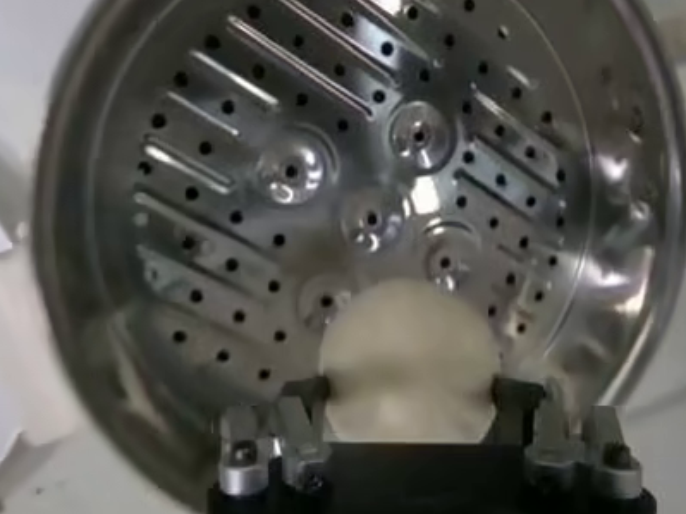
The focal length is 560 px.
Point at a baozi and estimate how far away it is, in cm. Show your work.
Pixel: (408, 358)
Endpoints: (318, 361), (499, 361)
Apparent span = 499 − 318 = 181 px
Real span ≈ 7.6 cm
Distance from the camera = focal length × real span / apparent span = 560 × 7.6 / 181 = 23.5 cm
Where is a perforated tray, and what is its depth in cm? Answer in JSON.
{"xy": [361, 214], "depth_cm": 29.8}
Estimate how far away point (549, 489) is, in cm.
14.6
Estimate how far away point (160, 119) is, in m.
0.263
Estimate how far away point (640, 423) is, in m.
0.568
